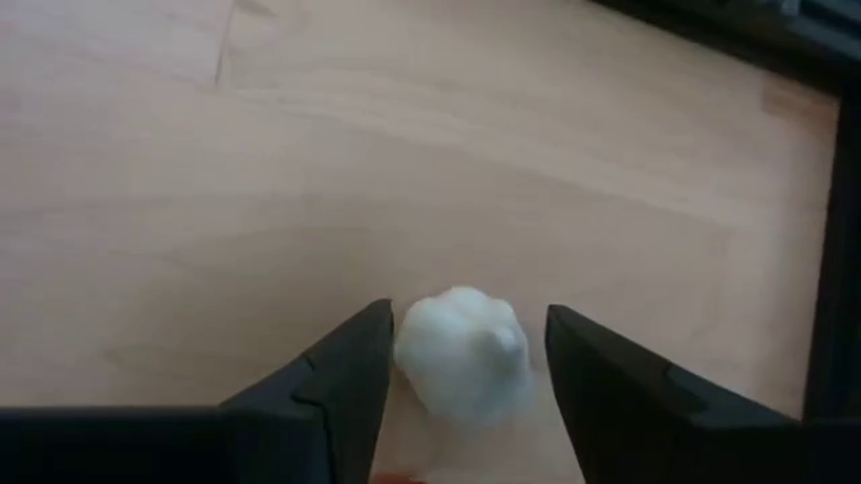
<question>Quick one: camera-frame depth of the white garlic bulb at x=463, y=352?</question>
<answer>Somewhere near 12.0 cm.</answer>
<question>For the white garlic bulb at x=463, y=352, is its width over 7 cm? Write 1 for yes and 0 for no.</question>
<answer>0</answer>
